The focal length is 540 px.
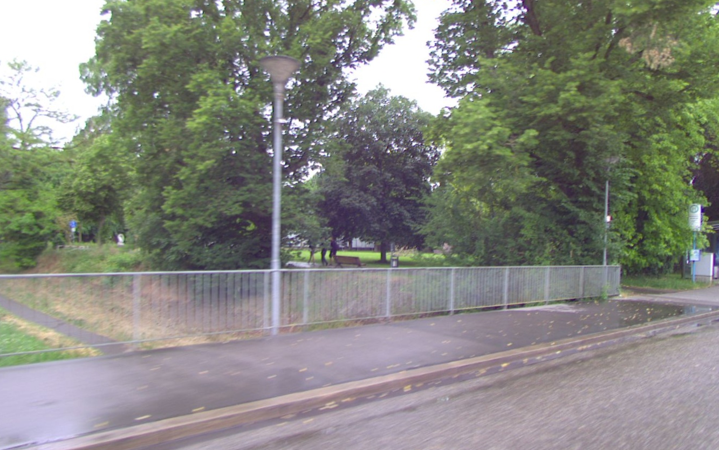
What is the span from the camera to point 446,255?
19.0 metres

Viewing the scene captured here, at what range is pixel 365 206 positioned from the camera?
112ft

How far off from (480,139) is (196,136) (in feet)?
42.3

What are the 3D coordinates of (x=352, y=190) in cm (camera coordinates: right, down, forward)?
(-48, -211, 3514)

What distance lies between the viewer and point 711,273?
24.2m

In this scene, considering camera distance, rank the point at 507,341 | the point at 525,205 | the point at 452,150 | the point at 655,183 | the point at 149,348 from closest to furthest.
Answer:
the point at 507,341
the point at 452,150
the point at 525,205
the point at 655,183
the point at 149,348

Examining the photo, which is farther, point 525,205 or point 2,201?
point 2,201

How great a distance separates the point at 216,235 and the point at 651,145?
20725 millimetres

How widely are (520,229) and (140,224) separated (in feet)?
66.2

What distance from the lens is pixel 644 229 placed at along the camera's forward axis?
24761 millimetres

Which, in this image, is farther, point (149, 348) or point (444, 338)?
point (149, 348)

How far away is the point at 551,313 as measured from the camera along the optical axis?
1200 centimetres

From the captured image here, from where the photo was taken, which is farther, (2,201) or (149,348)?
(2,201)

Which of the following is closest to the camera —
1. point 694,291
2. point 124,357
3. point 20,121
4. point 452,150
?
point 452,150

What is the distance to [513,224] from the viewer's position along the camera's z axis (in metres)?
19.5

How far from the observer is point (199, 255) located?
87.4 feet

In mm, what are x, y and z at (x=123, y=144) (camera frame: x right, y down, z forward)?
(-10371, -3394, 23354)

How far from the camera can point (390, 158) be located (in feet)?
131

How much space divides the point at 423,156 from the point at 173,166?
17351mm

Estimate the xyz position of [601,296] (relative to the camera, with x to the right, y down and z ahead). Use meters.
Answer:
(7.42, 2.13, 16.62)

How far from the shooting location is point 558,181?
17.5 m

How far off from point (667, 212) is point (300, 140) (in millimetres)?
16571

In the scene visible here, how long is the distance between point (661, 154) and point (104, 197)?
37112 millimetres
